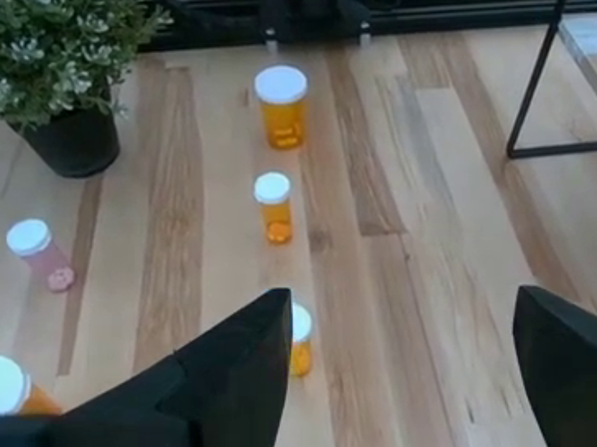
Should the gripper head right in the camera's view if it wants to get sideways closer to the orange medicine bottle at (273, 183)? no
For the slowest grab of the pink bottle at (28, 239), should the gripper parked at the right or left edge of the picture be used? right
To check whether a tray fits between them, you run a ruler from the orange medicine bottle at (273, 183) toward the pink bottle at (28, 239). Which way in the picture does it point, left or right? left
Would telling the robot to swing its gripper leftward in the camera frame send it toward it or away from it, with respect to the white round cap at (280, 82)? toward it
